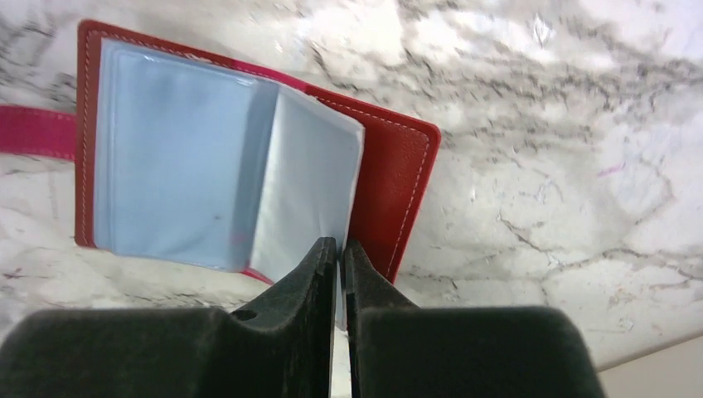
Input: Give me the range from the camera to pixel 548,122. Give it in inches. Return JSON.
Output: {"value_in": 6}
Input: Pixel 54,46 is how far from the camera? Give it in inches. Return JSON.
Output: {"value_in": 7}
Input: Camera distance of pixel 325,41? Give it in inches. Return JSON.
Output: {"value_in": 6}
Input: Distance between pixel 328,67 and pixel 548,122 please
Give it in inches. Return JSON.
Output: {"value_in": 4}
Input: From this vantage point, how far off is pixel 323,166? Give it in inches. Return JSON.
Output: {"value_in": 6}
